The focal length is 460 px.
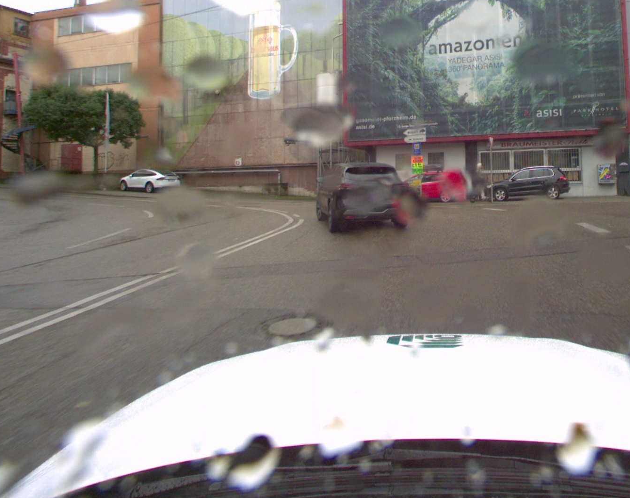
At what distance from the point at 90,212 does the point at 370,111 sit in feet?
47.6

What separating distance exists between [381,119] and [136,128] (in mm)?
22836

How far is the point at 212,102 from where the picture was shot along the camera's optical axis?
1602 inches

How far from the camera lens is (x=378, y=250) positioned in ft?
26.6

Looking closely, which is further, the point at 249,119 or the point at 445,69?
the point at 249,119

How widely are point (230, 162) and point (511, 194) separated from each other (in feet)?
86.3

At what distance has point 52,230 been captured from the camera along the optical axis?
47.7 feet

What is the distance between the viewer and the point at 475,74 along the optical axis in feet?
75.0

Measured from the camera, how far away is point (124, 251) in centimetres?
990

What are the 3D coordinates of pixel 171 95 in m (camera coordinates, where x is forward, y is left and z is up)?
(43.24, 12.52, 13.68)

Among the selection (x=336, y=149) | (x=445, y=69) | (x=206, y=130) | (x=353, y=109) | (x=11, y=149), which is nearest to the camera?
(x=445, y=69)

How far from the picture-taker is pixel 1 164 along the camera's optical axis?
49.6 m

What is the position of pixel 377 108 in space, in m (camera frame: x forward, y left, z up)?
(25.69, -3.68, 8.00)

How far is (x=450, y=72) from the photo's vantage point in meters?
23.5

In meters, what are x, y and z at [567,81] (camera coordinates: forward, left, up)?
(20.71, -13.12, 8.40)

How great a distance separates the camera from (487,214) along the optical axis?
41.5 feet

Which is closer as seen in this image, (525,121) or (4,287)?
(4,287)

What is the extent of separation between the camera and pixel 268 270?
7.20 meters

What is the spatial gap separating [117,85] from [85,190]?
1311cm

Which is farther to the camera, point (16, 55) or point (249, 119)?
point (16, 55)

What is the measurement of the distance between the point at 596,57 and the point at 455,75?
24.7 ft

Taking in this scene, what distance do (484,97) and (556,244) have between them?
58.9 ft

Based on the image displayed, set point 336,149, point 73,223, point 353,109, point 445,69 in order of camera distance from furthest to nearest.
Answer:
point 336,149, point 353,109, point 445,69, point 73,223
